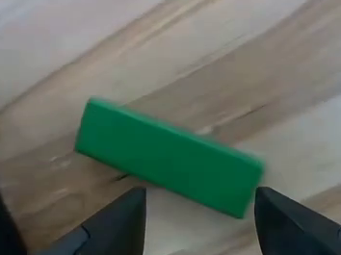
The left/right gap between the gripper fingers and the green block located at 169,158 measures 13 mm to the left.
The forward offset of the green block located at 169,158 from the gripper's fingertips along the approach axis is 19 mm.
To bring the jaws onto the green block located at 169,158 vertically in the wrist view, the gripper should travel 9 mm up.
